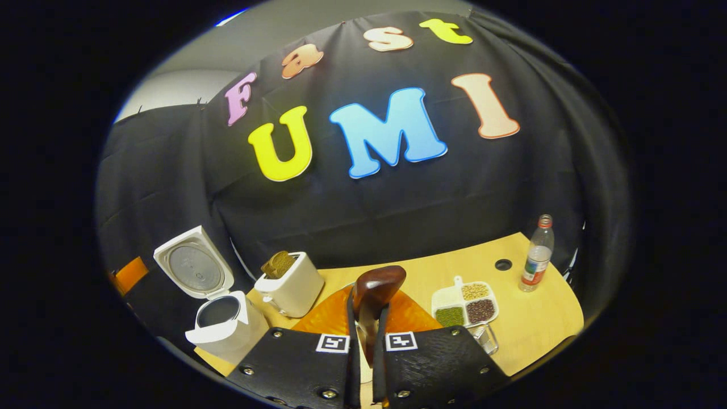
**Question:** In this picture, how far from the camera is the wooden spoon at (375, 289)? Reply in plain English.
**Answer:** The z-distance from the camera to the wooden spoon at (375, 289) is 90 mm.

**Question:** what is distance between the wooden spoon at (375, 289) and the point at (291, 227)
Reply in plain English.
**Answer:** Between the wooden spoon at (375, 289) and the point at (291, 227), the distance is 714 mm.

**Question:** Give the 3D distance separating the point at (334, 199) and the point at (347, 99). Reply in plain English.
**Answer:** The segment joining the point at (334, 199) and the point at (347, 99) has a length of 415 mm.

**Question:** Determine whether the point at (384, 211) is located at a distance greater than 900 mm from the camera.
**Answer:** No.

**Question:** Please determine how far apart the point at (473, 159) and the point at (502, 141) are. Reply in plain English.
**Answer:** The point at (502, 141) lies at a distance from the point at (473, 159) of about 145 mm.

